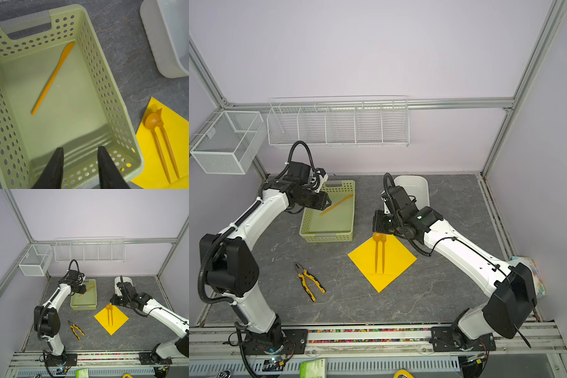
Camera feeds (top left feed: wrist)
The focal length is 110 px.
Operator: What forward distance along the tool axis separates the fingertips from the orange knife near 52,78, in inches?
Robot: Around 6.9 inches forward.
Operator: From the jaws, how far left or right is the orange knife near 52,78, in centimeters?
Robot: Looks like 5.8 centimeters to the left.
